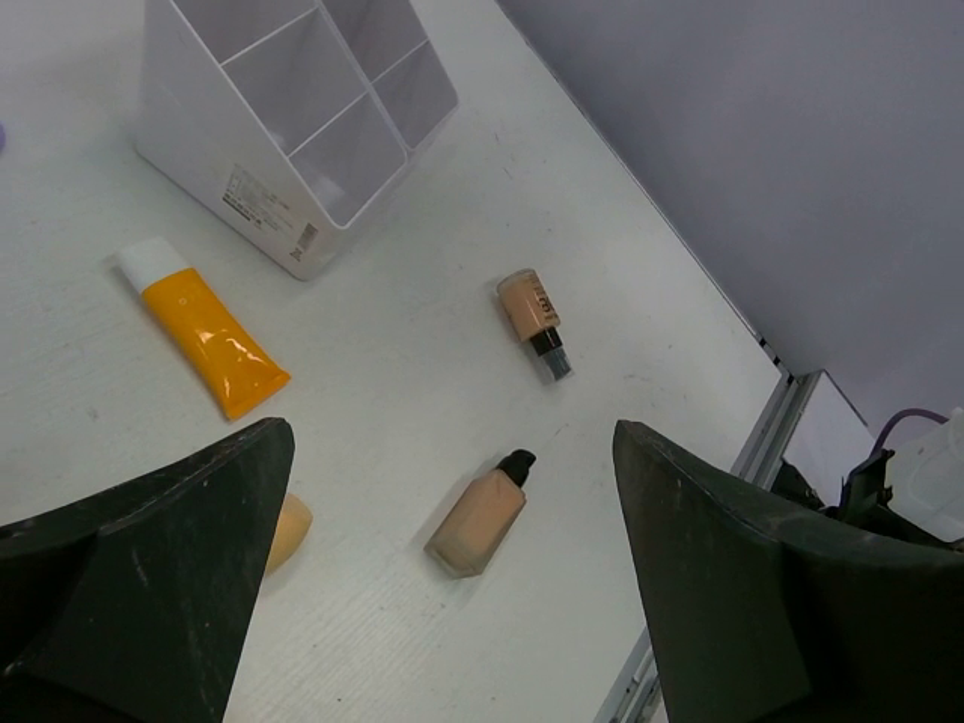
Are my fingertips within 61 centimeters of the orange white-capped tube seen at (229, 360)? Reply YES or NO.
YES
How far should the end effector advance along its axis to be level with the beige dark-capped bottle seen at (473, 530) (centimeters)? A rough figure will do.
about 8 centimeters
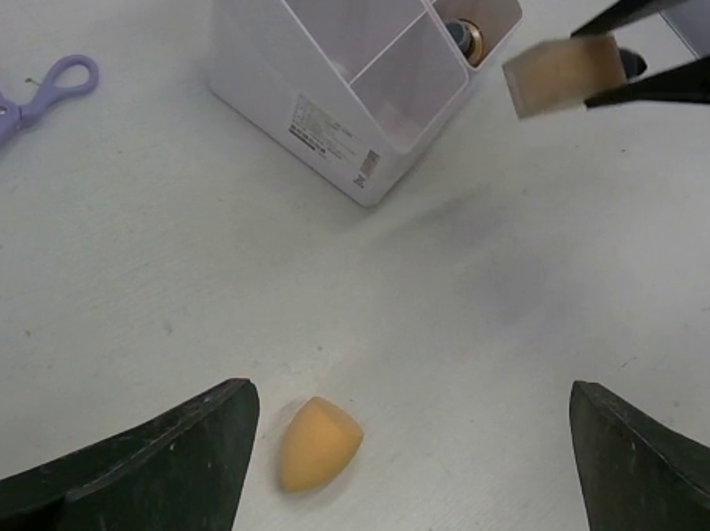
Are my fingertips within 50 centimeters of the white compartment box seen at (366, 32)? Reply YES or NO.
YES
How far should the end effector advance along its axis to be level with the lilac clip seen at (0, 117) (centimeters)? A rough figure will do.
about 23 centimeters
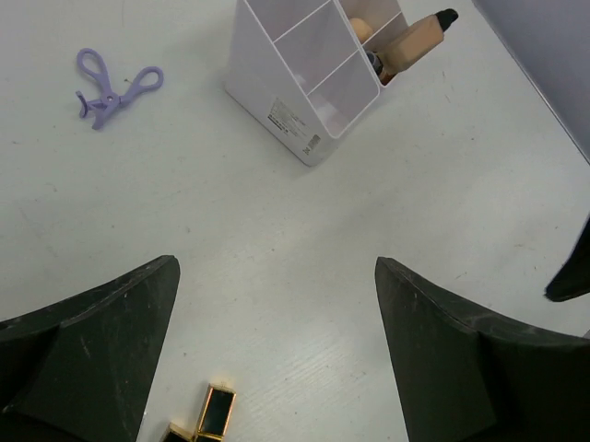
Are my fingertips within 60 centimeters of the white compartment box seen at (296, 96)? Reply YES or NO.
YES
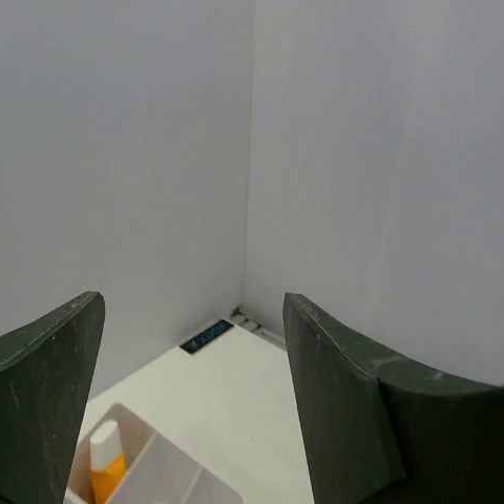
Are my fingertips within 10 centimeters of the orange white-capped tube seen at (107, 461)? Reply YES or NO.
NO
